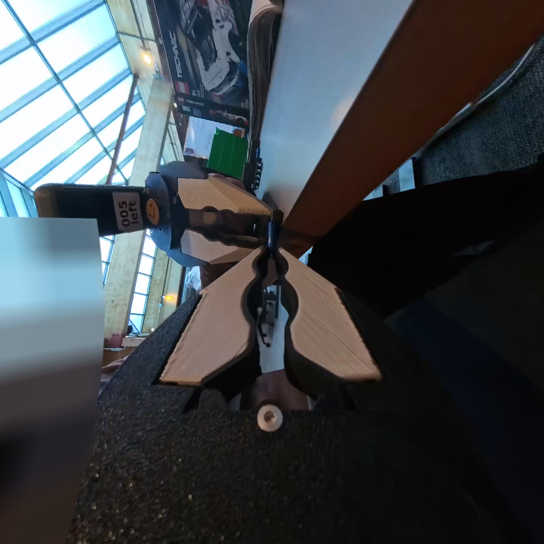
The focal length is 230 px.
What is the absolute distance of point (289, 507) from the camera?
4.0cm

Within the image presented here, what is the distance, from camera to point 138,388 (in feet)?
0.200

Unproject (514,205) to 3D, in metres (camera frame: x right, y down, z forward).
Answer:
(0.111, -0.031, 0.105)

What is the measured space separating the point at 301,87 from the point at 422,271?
15.0 centimetres

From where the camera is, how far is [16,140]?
4119 millimetres

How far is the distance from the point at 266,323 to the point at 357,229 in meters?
1.399

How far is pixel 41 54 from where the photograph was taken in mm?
4099

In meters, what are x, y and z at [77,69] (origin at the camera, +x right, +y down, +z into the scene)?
(-4.023, -4.181, 4.720)

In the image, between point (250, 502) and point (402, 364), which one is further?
point (402, 364)

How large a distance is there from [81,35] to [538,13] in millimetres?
7553

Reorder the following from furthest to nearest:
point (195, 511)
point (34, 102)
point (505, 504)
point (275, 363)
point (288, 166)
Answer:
point (34, 102) > point (275, 363) > point (288, 166) > point (505, 504) > point (195, 511)

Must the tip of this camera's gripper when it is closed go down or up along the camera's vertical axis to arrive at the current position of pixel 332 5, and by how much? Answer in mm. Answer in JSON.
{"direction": "up", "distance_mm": 101}

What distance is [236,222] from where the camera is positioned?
252mm

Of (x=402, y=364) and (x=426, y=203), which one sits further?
(x=426, y=203)

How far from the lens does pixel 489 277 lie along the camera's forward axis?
111 millimetres

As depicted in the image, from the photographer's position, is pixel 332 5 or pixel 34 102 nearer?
pixel 332 5

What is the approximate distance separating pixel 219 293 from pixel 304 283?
37 mm

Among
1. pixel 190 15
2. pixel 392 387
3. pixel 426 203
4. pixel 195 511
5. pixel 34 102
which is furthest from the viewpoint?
pixel 34 102

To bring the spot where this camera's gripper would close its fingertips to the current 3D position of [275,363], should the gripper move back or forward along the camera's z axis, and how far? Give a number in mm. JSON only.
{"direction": "forward", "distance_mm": 898}

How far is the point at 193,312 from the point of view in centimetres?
8.6

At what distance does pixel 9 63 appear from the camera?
12.268ft

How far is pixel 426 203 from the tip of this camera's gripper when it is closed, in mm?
149

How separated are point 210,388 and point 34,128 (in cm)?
674.8

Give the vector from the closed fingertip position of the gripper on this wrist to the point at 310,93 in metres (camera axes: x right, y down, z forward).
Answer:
(0.020, -0.078, -0.036)

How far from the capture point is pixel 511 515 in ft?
0.287

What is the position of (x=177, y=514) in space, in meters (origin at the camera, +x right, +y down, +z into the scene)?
(-0.016, 0.041, 0.039)

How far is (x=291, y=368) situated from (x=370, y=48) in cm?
9.6
